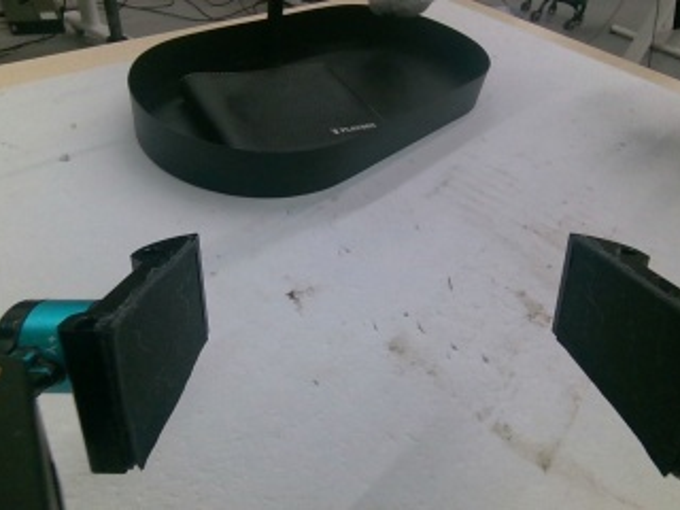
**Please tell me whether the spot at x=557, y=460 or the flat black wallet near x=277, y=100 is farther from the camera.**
flat black wallet near x=277, y=100

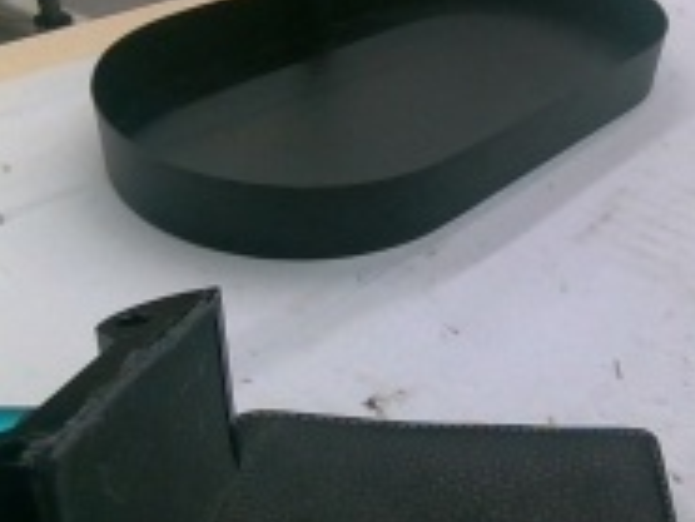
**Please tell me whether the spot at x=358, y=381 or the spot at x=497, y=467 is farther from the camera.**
spot at x=358, y=381

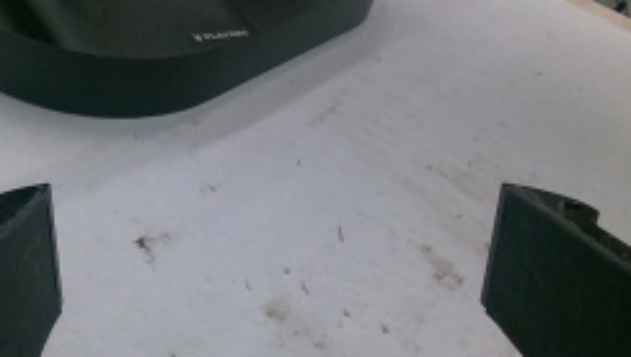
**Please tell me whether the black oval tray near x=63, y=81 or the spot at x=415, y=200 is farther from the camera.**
spot at x=415, y=200

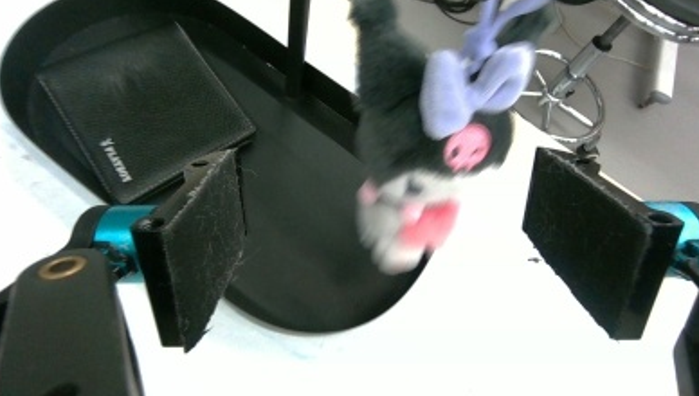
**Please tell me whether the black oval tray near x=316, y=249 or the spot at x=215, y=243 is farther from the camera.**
black oval tray near x=316, y=249

